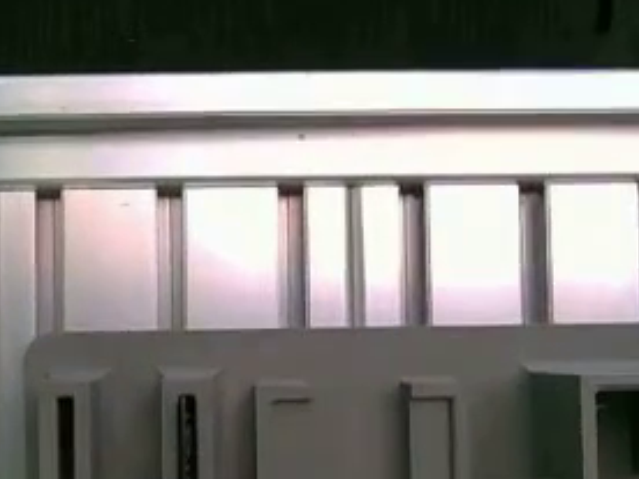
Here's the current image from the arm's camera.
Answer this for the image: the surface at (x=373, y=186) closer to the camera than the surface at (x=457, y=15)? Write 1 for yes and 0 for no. 1
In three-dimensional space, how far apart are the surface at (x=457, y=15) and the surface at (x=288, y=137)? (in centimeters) 91.5
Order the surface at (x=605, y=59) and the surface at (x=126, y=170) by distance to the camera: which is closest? surface at (x=126, y=170)
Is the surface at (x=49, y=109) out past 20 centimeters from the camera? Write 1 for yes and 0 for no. 1
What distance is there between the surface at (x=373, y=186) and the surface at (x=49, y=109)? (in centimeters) 10.9
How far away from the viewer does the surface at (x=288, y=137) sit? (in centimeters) 30.8
